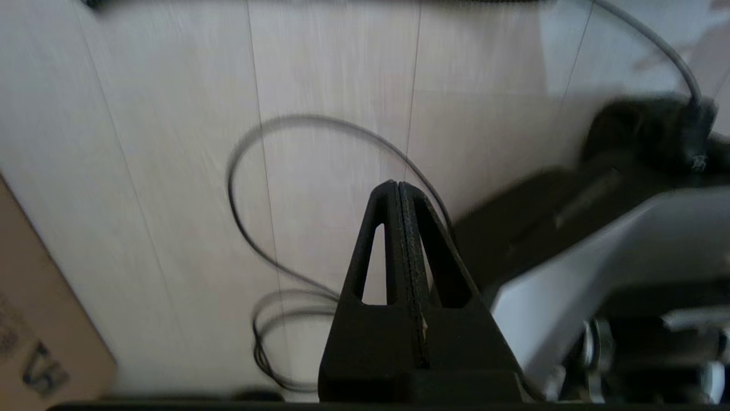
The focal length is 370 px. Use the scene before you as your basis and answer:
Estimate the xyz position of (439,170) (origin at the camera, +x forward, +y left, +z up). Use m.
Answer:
(0.555, -0.114, 0.058)

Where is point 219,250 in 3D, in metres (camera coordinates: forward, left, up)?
(0.667, 0.258, -0.074)

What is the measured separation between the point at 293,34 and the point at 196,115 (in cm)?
18.4

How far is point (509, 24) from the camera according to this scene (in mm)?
440

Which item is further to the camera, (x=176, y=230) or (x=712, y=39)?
(x=176, y=230)

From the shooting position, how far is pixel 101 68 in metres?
0.493

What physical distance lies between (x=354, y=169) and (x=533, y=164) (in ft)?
0.870

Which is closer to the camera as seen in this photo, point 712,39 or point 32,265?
point 712,39

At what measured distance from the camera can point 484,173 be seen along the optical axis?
1.818 feet

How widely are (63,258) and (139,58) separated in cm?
45.2

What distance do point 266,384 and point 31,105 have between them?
0.720 meters

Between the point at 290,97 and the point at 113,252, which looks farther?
the point at 113,252

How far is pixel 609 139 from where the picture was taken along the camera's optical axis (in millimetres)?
470

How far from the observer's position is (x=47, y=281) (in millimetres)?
676

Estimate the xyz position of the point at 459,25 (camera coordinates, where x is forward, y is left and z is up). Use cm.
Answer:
(44.4, -11.6, 22.2)

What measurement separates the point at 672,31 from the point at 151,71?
0.658m

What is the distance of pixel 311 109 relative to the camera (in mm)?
511

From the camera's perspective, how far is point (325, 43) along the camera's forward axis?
1.516ft

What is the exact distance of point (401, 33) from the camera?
1.481 ft

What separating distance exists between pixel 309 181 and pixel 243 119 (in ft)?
0.432

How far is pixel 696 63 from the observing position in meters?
0.461
